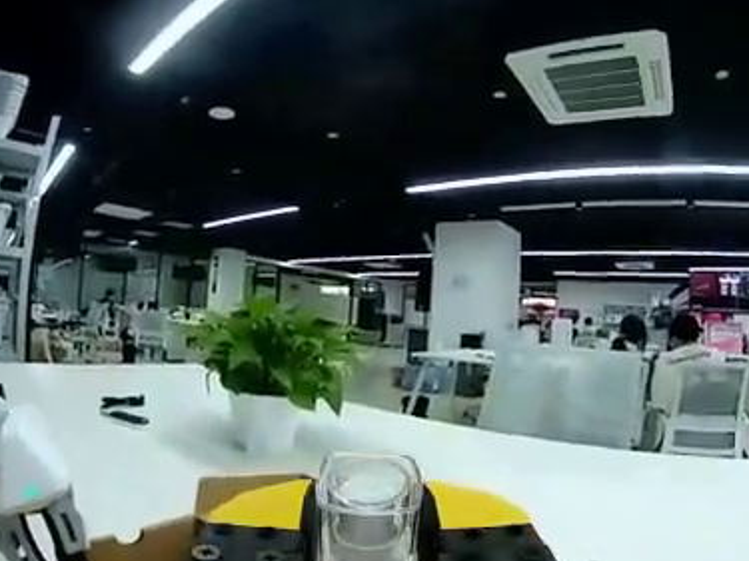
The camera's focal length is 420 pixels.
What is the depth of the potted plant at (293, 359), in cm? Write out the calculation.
True size ≈ 27.5 cm
Opposite edges: (229, 390), (350, 332)
Size in the image = √((350 - 229)² + (390 - 332)²) = 134 px
Distance = focal length × true size / size in the image = 420 × 27.5 / 134 = 86.2 cm
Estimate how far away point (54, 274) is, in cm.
466.9
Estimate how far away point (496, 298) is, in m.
5.039
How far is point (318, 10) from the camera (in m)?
2.016
